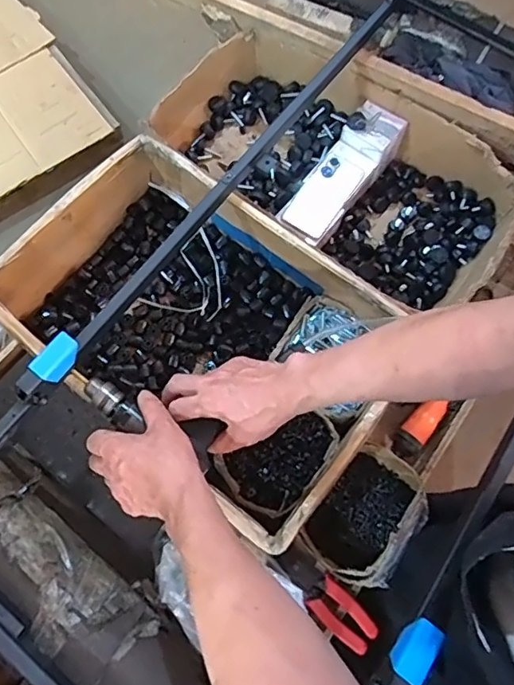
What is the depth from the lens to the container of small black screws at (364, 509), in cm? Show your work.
Edge pixels: (409, 466), (330, 573)
Real size across the line of sight: about 18.4 cm
Size in the image = sqrt((409 - 330)^2 + (573 - 466)^2) = 133 px
Focal length: about 540 px
Depth = focal length * real size / size in the image = 540 * 18.4 / 133 = 74.7 cm
